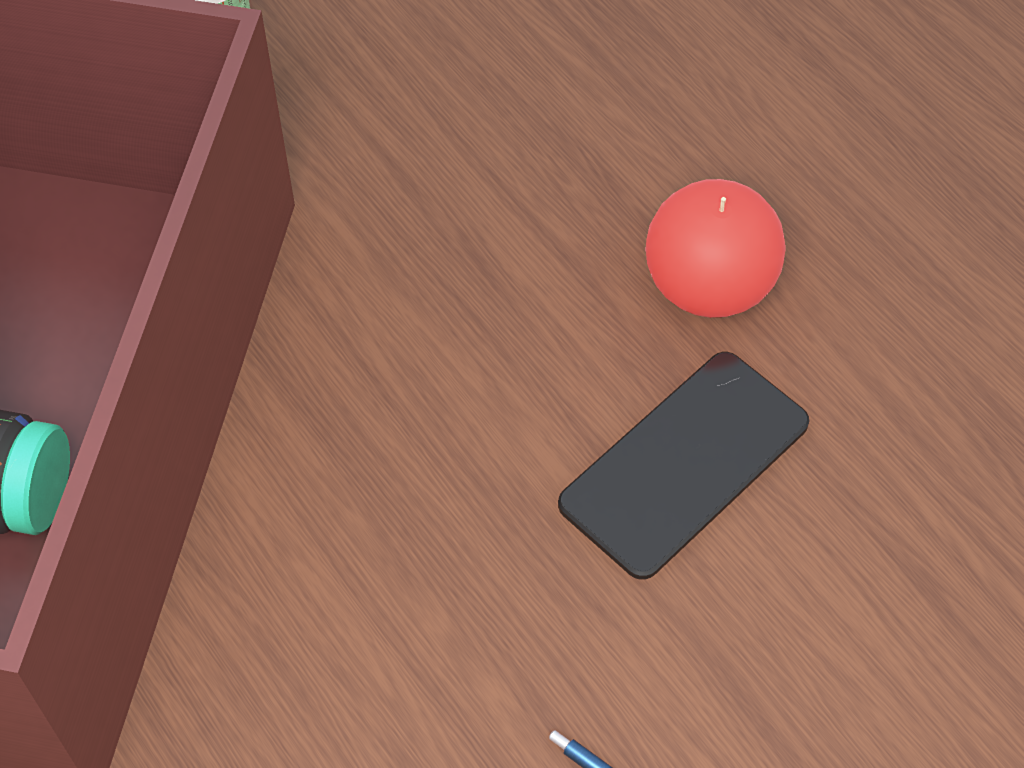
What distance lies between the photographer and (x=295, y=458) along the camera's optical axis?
992 millimetres

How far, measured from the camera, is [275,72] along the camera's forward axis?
1.138m

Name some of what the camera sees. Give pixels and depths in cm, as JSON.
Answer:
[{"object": "phone", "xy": [682, 464], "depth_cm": 98.0}, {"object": "plug", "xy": [577, 752], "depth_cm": 89.4}]

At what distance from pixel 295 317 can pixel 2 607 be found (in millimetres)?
235

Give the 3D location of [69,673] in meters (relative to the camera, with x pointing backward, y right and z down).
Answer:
(-0.811, -0.202, 0.132)

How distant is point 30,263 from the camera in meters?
1.057

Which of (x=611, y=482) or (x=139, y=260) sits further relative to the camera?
(x=139, y=260)

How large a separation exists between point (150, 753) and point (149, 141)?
359 millimetres

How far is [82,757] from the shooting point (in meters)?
0.852

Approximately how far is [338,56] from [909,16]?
1.226 ft

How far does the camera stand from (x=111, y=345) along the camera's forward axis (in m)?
1.027

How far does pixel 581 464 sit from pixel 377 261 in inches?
7.18

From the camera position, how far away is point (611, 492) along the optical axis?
3.187 feet

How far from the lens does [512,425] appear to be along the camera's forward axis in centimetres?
100.3

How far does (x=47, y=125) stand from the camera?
3.442 feet

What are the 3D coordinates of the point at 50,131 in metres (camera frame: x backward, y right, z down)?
(-1.054, -0.274, -0.150)

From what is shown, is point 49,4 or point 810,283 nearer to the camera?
point 49,4
